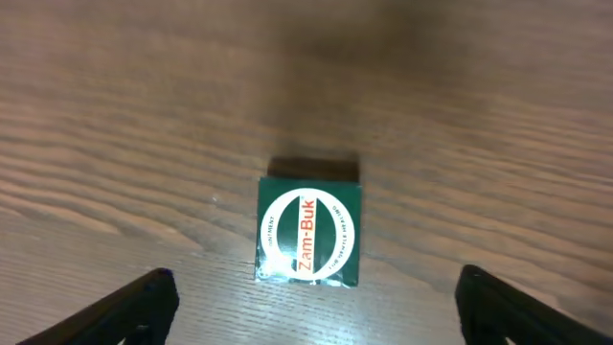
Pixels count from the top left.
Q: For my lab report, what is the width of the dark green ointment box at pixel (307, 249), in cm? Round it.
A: Roughly 6 cm.
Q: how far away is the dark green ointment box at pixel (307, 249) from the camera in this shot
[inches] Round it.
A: Close to 7 in.
